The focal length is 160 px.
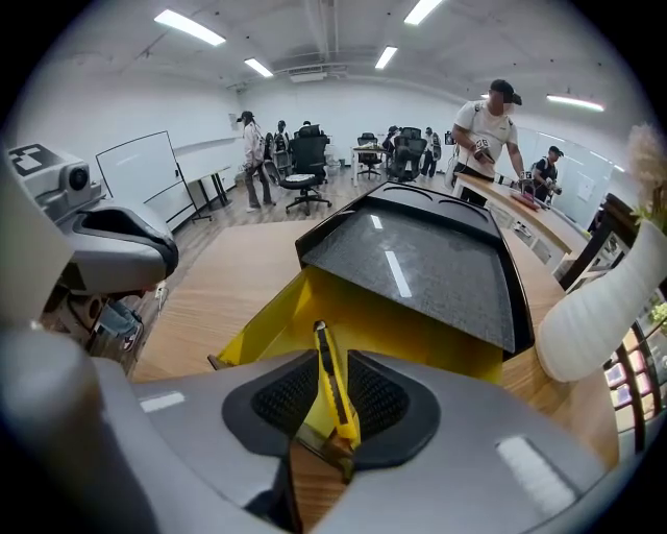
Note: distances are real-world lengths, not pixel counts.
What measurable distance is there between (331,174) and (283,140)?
1.561 m

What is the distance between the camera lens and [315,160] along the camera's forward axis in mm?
1977

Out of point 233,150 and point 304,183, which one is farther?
point 233,150

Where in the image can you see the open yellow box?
[416, 324]

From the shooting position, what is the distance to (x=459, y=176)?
0.926m

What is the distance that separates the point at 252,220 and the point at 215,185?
4.899 ft

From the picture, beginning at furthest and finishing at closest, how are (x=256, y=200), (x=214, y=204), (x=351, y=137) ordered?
(x=351, y=137)
(x=214, y=204)
(x=256, y=200)

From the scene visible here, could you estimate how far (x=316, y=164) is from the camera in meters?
1.783

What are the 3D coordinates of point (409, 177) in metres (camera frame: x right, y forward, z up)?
(1.247, 2.218, 1.518)

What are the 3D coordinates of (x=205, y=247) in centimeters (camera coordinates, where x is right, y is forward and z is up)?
(-170.6, 177.8, 30.8)

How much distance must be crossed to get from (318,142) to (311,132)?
199 millimetres

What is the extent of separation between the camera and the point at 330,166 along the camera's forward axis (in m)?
3.852

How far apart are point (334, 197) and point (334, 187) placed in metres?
0.694

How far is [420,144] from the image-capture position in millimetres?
1816

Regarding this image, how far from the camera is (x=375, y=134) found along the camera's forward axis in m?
3.820

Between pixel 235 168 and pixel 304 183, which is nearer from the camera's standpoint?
pixel 304 183

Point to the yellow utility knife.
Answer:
(329, 381)

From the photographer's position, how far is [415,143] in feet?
5.957

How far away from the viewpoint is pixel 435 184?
11.590 ft
